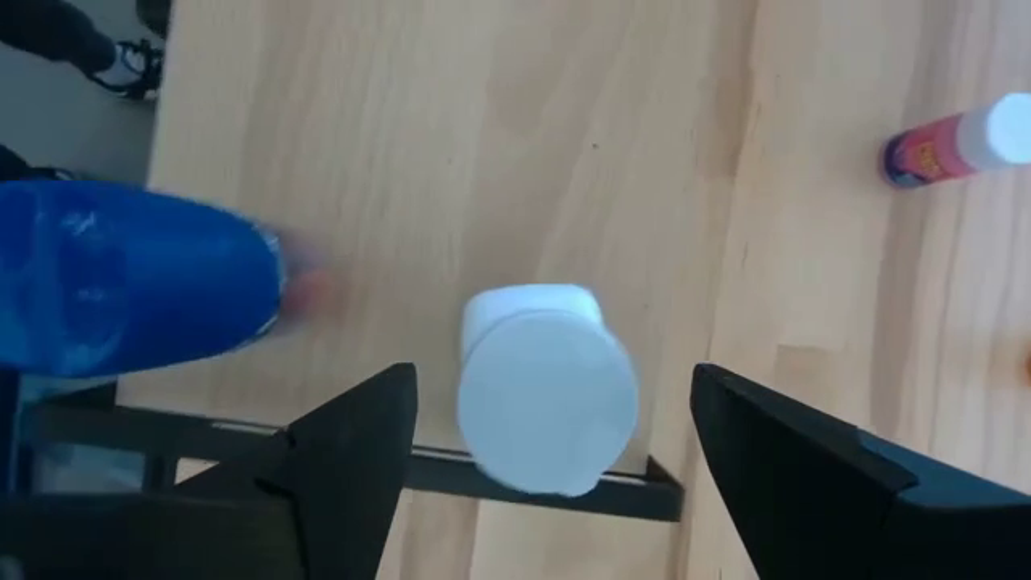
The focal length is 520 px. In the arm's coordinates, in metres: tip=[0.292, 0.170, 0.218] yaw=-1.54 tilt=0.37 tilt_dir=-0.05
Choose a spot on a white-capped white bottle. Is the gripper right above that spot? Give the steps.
White-capped white bottle: pixel (545, 400)
Going straight down, the gripper lands at: (562, 382)
Gap right in the picture ≈ -0.004 m
Gap up in the picture ≈ -0.004 m
Picture right, in the arm's axes = (cos(yaw), sin(yaw)) = (cos(-1.54), sin(-1.54)) = (0.031, -1.000)
Picture up, in the arm's axes = (-sin(yaw), cos(yaw)) = (1.000, 0.031)
Move = gap right × picture right + gap up × picture up = -0.004 × (0.031, -1.000) + (-0.004) × (1.000, 0.031) = (-0.004, 0.004) m
New position = tip + move = (0.292, 0.170) + (-0.004, 0.004) = (0.288, 0.174) m
Length of the move = √((-0.004)² + 0.004²) = 0.006 m
Lined up (within 0.02 m)? 0.006 < 0.02, so yes
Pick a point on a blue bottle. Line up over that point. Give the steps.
Blue bottle: pixel (139, 298)
Going straight down, the gripper lands at: (562, 382)
Gap right in the picture ≈ -0.081 m
Gap up in the picture ≈ 0.018 m
Picture right, in the arm's axes = (cos(yaw), sin(yaw)) = (cos(-1.54), sin(-1.54)) = (0.031, -1.000)
Picture up, in the arm's axes = (-sin(yaw), cos(yaw)) = (1.000, 0.031)
Move = gap right × picture right + gap up × picture up = -0.081 × (0.031, -1.000) + 0.018 × (1.000, 0.031) = (0.015, 0.082) m
New position = tip + move = (0.292, 0.170) + (0.015, 0.082) = (0.307, 0.252) m
Length of the move = √(0.015² + 0.082²) = 0.083 m
Lined up before moving (within 0.02 m)? 0.083 ≥ 0.02, so no
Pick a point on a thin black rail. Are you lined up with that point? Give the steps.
Thin black rail: pixel (440, 472)
Going straight down, the gripper lands at: (562, 382)
Gap right in the picture ≈ -0.031 m
Gap up in the picture ≈ -0.036 m
Picture right, in the arm's axes = (cos(yaw), sin(yaw)) = (cos(-1.54), sin(-1.54)) = (0.031, -1.000)
Picture up, in the arm's axes = (-sin(yaw), cos(yaw)) = (1.000, 0.031)
Move = gap right × picture right + gap up × picture up = -0.031 × (0.031, -1.000) + (-0.036) × (1.000, 0.031) = (-0.037, 0.030) m
New position = tip + move = (0.292, 0.170) + (-0.037, 0.030) = (0.255, 0.200) m
Length of the move = √((-0.037)² + 0.030²) = 0.048 m
Lined up (within 0.02 m)? 0.048 ≥ 0.02, so no
